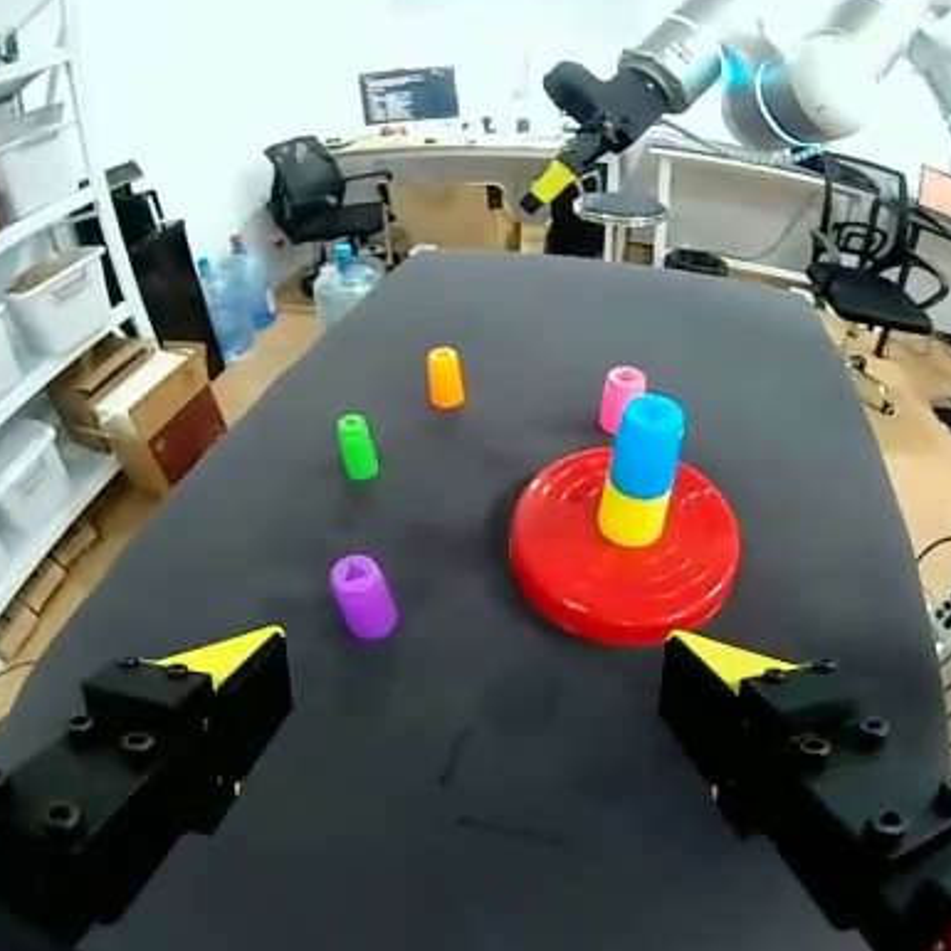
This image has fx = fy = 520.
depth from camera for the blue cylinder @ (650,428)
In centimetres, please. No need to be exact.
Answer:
31
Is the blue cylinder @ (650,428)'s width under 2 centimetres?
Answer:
no
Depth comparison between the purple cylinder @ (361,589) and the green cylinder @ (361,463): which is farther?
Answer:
green cylinder
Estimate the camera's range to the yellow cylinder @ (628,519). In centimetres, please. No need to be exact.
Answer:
35
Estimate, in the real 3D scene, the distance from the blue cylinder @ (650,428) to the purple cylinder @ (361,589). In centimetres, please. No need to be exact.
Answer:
21
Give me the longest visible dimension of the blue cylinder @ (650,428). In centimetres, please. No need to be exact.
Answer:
7
